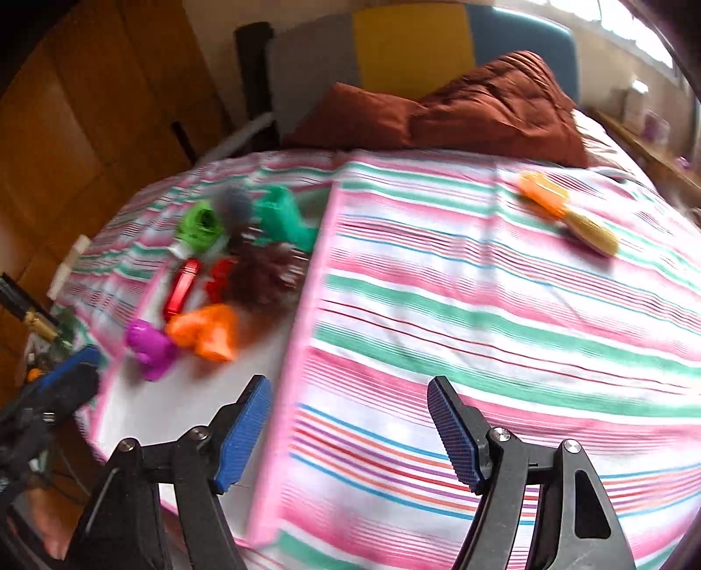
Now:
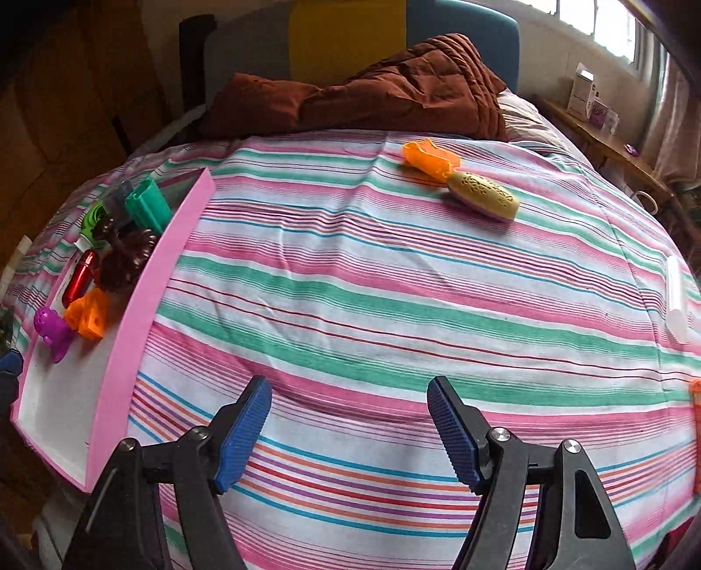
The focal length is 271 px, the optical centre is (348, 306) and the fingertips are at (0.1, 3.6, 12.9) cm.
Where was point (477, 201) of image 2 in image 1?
[590, 239]
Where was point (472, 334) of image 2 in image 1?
[600, 360]
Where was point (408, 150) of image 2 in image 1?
[526, 182]
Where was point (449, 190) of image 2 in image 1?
[567, 225]
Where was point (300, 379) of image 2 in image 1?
[489, 403]
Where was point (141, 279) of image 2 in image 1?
[301, 300]
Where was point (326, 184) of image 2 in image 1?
[461, 211]
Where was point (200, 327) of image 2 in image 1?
[376, 355]
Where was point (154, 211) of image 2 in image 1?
[291, 223]
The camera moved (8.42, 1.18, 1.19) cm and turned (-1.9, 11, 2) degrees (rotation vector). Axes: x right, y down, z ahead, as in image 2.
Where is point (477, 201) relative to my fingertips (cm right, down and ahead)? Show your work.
Match in image 1: (590, 239)
Lens distortion: too large to triangulate
Depth ≈ 20.6 cm
Right of the camera ≈ 11.4 cm
Down from the camera ≈ -9.2 cm
Offset = (right, down, depth) − fingertips = (11.4, -9.2, 20.6) − (0.1, 3.6, 12.9) = (11.3, -12.8, 7.7) cm
Would closing now pinch that exact spot? no
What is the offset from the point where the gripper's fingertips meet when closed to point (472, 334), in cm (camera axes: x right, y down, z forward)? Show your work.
Match in image 1: (600, 360)
Lens distortion: too large to triangulate
Depth ≈ 15.5 cm
Right of the camera ≈ 7.7 cm
Down from the camera ≈ 1.7 cm
Offset = (right, down, depth) − fingertips = (7.7, 1.7, 15.5) − (0.1, 3.6, 12.9) = (7.6, -1.9, 2.6) cm
Would closing now pinch that exact spot? no
